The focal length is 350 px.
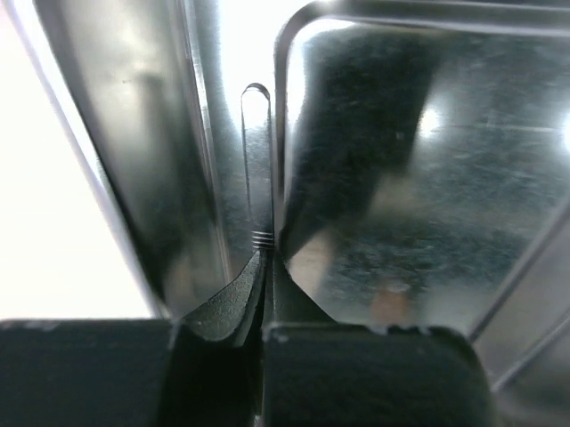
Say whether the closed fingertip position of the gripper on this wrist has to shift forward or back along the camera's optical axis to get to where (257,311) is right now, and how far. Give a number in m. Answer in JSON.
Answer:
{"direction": "back", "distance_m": 0.064}

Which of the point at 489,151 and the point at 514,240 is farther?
the point at 514,240

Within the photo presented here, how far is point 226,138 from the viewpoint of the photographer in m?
0.13

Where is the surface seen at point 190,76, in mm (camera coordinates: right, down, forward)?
(-30, -45, 112)

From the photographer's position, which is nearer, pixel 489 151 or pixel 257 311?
pixel 257 311

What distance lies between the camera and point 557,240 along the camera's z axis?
4.98 inches

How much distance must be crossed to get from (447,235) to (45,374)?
0.451 feet

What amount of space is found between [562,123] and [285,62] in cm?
8.3

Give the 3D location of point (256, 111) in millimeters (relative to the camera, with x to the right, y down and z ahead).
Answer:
(-9, -35, 117)

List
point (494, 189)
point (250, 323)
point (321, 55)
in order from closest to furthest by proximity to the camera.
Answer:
point (250, 323)
point (321, 55)
point (494, 189)

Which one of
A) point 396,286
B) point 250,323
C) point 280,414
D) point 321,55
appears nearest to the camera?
point 280,414

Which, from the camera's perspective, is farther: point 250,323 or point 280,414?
point 250,323

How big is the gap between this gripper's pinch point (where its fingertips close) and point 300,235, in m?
0.02

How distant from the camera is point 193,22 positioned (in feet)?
0.33

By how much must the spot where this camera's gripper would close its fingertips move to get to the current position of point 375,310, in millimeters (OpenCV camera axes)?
(51, 29, 25)

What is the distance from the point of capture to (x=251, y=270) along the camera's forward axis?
115 millimetres

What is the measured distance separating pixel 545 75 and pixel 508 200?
0.146 feet

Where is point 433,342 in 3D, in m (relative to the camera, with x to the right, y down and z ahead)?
(0.014, 0.011, 0.032)

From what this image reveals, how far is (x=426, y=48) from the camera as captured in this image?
94 mm

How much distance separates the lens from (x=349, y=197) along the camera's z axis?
0.13m

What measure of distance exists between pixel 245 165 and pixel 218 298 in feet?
0.19

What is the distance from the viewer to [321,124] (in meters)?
0.12

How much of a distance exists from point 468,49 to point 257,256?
0.09 m

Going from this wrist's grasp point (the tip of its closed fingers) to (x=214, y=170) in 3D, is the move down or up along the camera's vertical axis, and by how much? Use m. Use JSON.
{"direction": "up", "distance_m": 0.035}

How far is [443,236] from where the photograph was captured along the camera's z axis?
0.14 metres

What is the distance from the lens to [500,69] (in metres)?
0.10

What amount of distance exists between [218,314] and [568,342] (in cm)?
15.8
